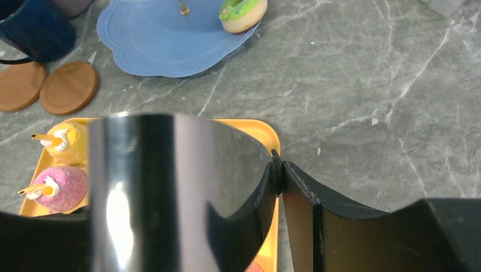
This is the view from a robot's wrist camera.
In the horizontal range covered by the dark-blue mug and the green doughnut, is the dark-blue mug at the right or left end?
Left

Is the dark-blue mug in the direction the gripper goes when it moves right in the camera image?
No

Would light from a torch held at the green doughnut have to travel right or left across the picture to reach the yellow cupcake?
Left

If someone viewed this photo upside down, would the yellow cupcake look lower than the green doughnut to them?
No

